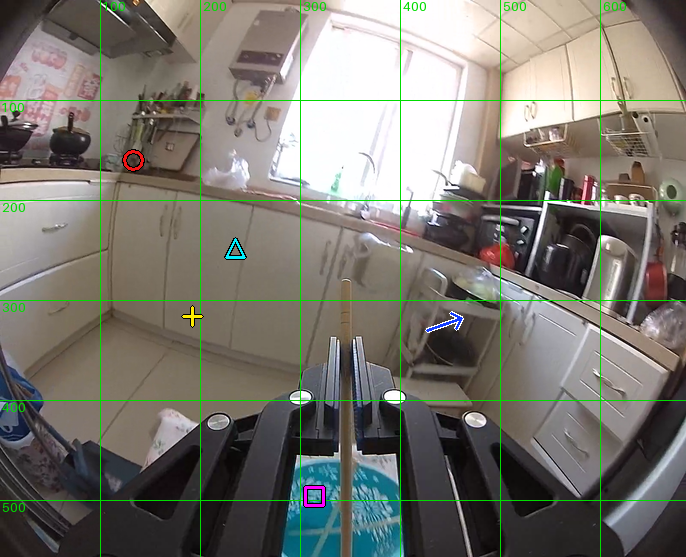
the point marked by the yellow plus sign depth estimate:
1.091 metres
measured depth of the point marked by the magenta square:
0.190 metres
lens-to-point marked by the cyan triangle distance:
1.030 metres
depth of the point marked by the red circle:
1.126 metres
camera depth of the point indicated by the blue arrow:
1.161 metres
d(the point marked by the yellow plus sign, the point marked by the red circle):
1.077 metres
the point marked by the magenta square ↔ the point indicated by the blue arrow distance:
1.142 metres
